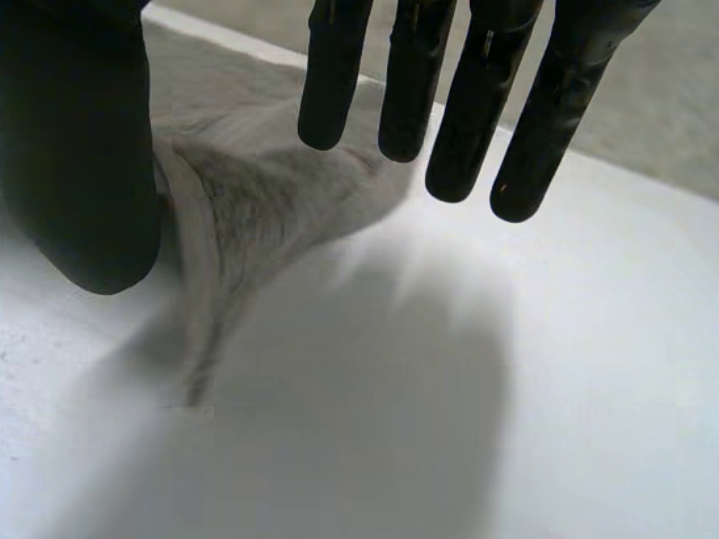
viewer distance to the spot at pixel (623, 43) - 54.6 centimetres
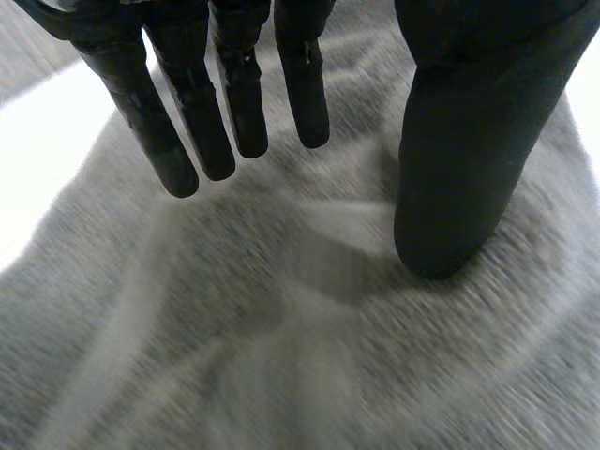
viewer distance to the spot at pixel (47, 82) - 53.8 centimetres
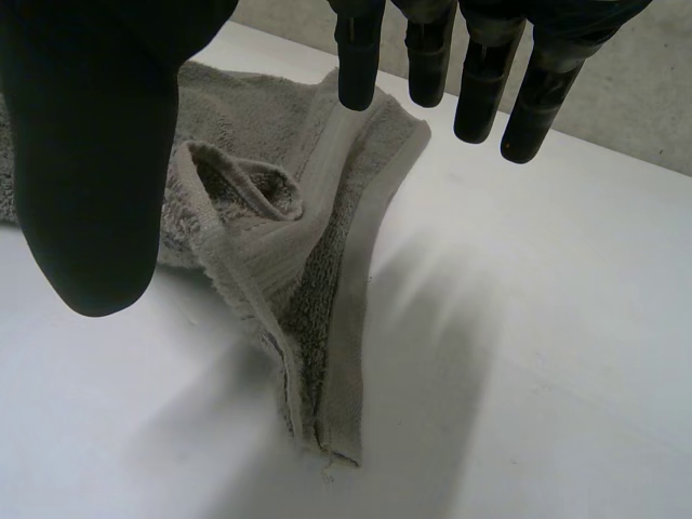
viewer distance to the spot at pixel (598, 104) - 59.9 centimetres
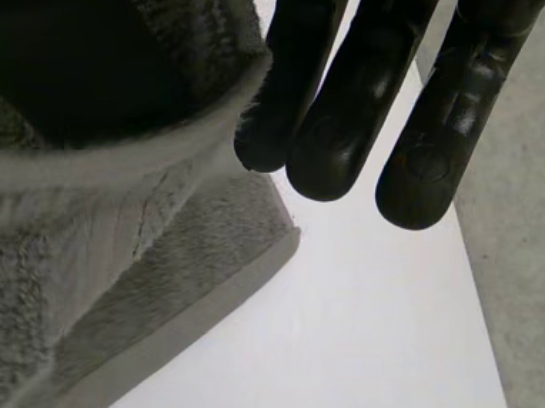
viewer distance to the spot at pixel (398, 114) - 59.4 centimetres
